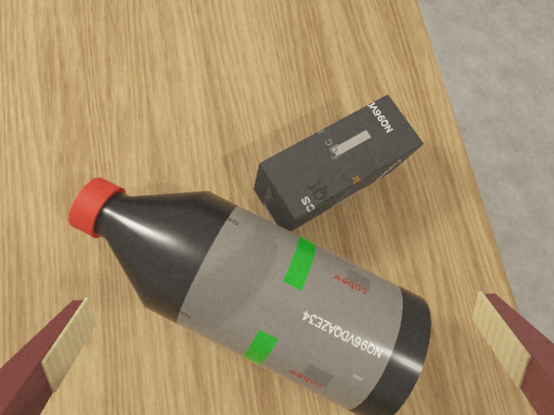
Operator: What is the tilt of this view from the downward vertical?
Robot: 17°
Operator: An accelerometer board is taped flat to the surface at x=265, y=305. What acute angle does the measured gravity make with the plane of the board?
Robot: 75°
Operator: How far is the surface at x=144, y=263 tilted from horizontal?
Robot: 42°
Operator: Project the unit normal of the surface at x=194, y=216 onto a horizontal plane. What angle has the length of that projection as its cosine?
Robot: 67°
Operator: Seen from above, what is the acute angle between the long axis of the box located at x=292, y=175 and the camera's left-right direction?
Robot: 32°
